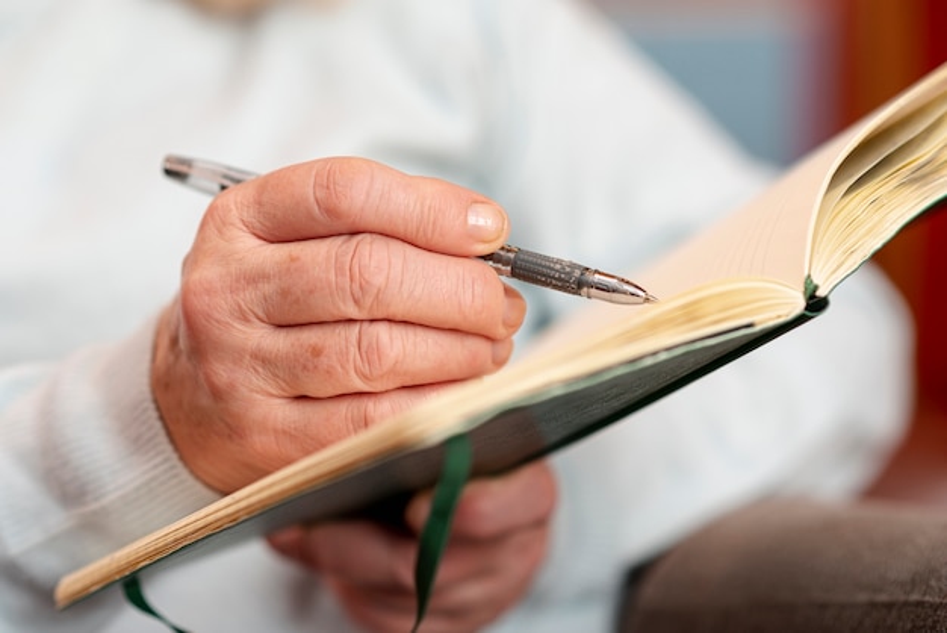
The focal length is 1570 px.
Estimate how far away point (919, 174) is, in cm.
41.5
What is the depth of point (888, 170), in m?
0.419
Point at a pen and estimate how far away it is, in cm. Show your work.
Position in the image: (495, 259)
Endpoints: (164, 164), (654, 300)
Size in pixels = sqrt((654 - 164)^2 + (300 - 164)^2) = 509 px
True size ≈ 13.0 cm
Distance from the camera = focal length * true size / size in pixels = 1570 * 13.0 / 509 = 40.1 cm
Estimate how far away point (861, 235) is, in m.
0.391
